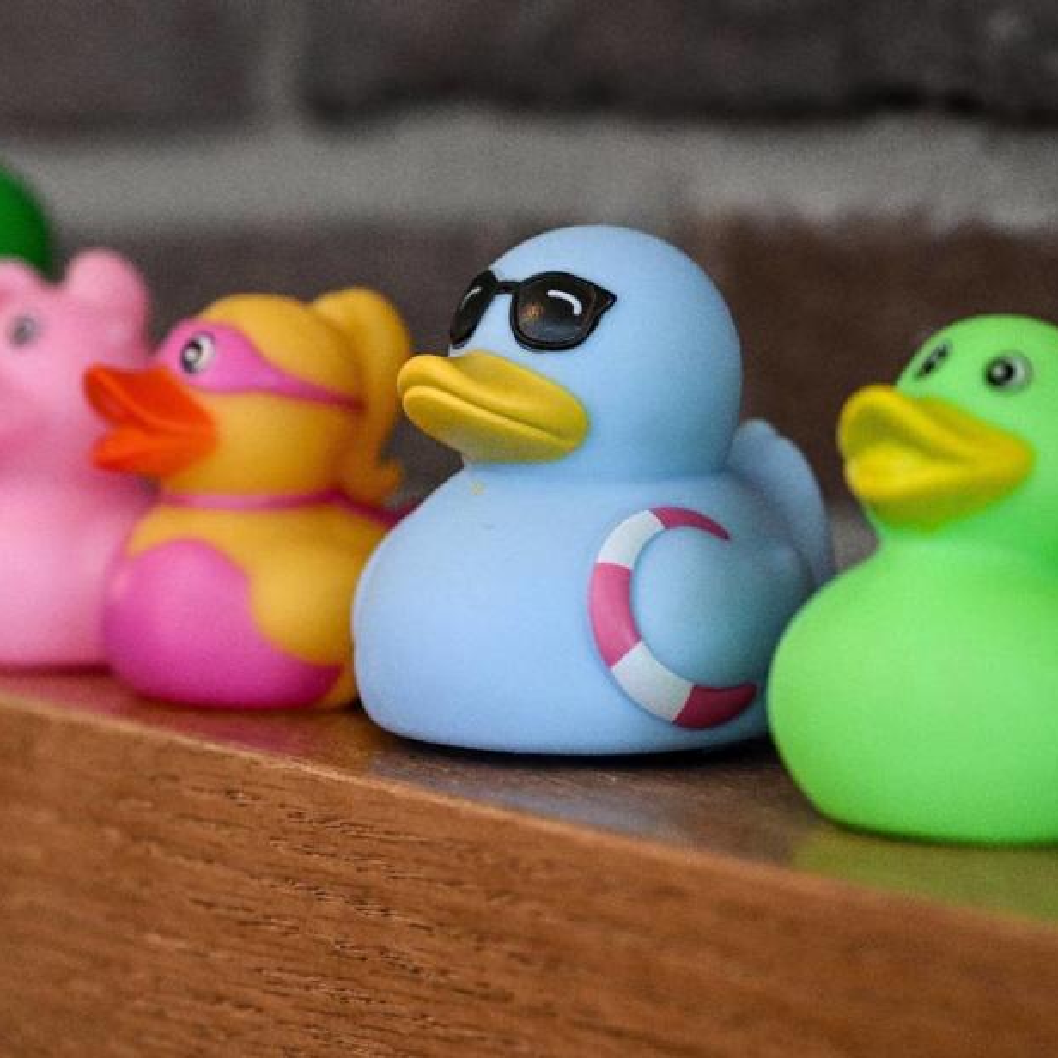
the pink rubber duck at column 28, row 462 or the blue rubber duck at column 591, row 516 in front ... The blue rubber duck.
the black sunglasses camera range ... 327 mm.
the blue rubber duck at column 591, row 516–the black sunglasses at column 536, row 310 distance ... 21 mm.
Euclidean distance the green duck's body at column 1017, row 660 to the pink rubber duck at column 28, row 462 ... 141 mm.
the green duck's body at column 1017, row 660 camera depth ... 291 mm.
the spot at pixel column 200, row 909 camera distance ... 330 mm.
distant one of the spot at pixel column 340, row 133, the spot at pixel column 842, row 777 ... The spot at pixel column 340, row 133.
